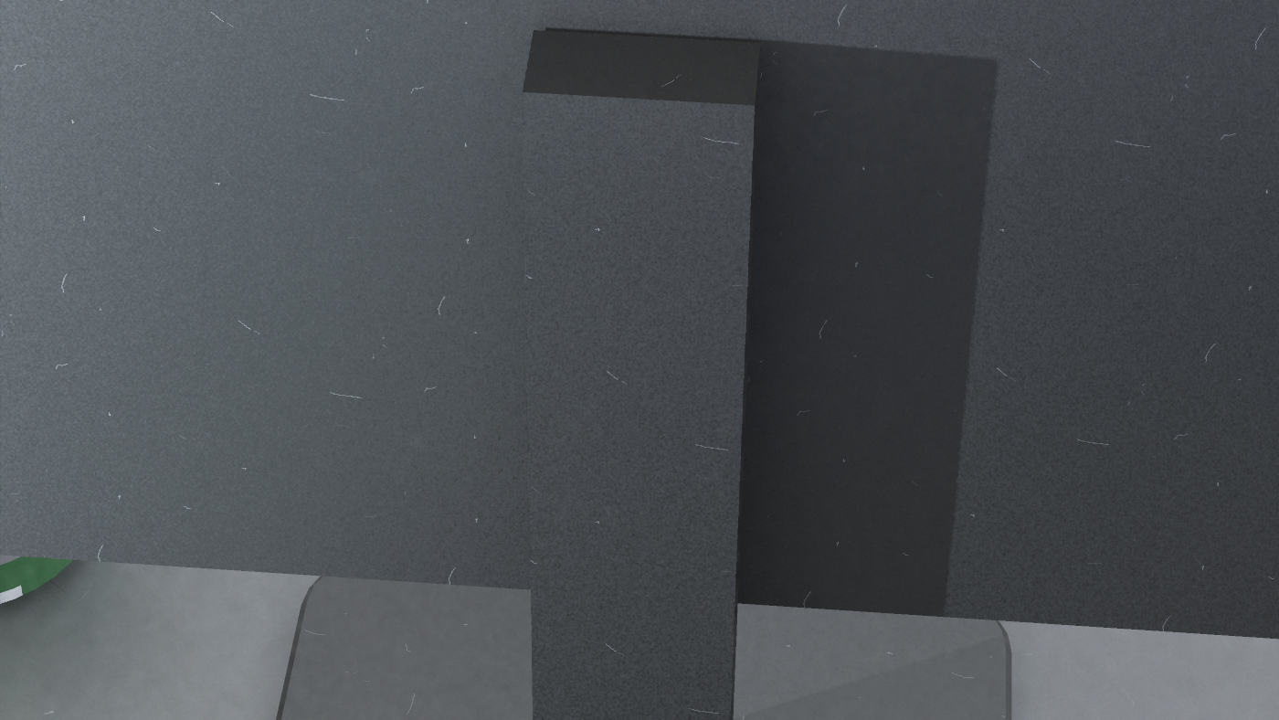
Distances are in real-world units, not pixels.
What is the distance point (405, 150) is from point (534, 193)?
45 millimetres

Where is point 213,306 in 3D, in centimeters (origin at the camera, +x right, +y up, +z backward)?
(-11.2, 1.4, -89.2)

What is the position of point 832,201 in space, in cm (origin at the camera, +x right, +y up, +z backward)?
(4.8, 4.0, -85.2)

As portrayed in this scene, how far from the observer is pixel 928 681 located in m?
1.03

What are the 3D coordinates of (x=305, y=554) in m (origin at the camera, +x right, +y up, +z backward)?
(-0.093, -0.054, -0.951)

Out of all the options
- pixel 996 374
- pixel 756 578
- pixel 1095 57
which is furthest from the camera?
pixel 756 578

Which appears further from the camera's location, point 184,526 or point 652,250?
point 184,526

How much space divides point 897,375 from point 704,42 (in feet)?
0.39

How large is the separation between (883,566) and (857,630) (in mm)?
116

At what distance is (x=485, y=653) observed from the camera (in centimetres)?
103.9

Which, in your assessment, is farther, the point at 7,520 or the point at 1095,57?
the point at 7,520

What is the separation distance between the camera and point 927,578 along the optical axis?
93.7 cm

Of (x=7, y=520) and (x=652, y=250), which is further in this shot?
(x=7, y=520)

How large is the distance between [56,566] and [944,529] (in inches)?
11.87

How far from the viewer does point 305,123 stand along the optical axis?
2.788 feet

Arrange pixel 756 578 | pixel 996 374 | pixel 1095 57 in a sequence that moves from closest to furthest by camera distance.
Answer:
1. pixel 1095 57
2. pixel 996 374
3. pixel 756 578

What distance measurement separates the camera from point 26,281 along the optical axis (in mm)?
892

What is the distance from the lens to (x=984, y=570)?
3.061 feet

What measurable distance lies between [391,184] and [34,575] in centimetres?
26.1

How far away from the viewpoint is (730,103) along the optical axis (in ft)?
2.63

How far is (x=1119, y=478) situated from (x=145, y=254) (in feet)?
0.86

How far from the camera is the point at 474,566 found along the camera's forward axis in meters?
0.95

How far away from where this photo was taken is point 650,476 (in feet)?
2.90
